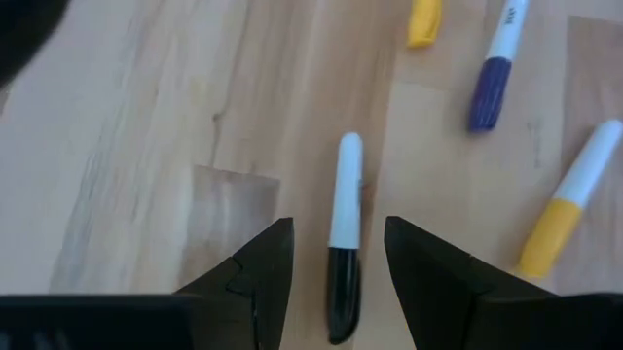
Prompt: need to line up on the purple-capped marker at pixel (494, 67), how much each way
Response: 2.9 inches to the right / 2.1 inches up.

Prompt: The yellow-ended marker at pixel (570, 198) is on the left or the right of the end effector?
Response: Right.

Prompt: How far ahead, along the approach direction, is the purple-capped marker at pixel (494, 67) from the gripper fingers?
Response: Roughly 2.3 inches.

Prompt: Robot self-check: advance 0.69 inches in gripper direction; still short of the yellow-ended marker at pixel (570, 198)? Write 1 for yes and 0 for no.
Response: 1

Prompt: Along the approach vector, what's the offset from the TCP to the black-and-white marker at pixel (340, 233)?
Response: Roughly 0.7 inches.

